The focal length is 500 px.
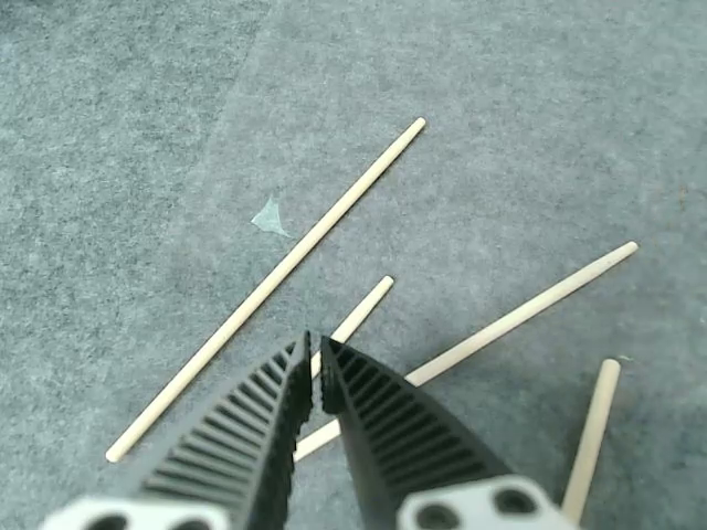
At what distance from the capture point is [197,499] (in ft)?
0.258

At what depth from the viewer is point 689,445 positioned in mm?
171

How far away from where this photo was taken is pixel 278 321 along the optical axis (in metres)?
0.201

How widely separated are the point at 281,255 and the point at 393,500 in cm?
14.4

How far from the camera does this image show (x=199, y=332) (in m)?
0.202

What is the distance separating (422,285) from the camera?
0.201 meters

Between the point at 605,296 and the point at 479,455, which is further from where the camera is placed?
the point at 605,296

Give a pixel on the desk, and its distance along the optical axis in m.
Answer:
(530,133), 0.223 m

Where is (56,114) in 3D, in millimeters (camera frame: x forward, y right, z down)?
(252, -148, -76)

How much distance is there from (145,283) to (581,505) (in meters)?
0.185

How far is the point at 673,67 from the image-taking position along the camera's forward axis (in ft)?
0.754

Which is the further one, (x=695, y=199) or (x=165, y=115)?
(x=165, y=115)

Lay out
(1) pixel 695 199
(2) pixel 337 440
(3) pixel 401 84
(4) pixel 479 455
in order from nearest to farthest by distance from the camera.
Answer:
(4) pixel 479 455 → (2) pixel 337 440 → (1) pixel 695 199 → (3) pixel 401 84

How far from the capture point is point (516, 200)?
0.212 metres

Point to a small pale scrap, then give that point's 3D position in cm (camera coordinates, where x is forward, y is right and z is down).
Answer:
[267, 216], at (21.9, -3.7, -2.1)

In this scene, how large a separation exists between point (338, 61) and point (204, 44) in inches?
2.84

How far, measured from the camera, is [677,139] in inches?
8.49

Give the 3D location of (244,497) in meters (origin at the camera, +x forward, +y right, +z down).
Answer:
(0.078, -0.017, 0.036)

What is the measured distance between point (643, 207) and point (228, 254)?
0.571ft
